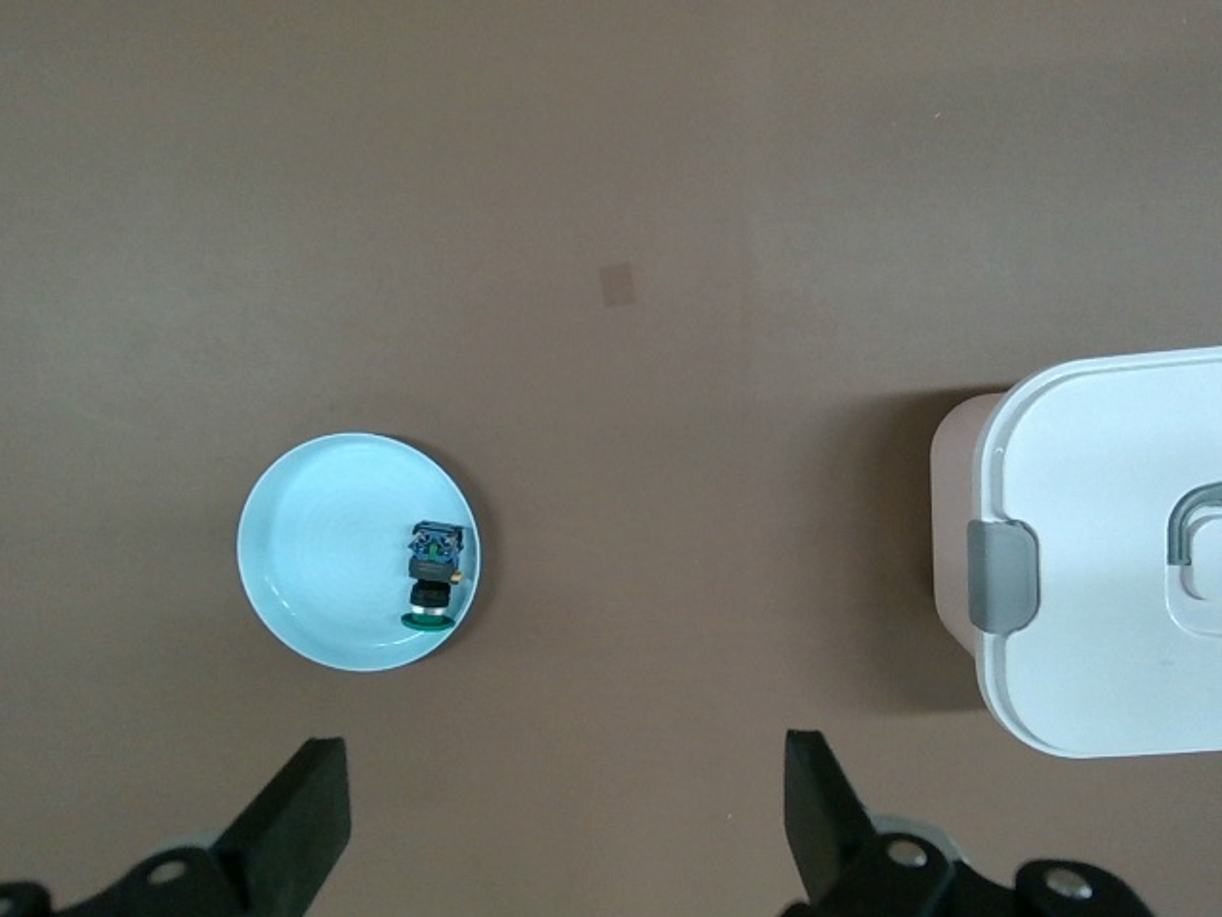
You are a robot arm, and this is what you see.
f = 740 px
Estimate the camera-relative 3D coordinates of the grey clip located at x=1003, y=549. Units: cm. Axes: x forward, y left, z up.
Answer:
41.5, -21.8, -4.7
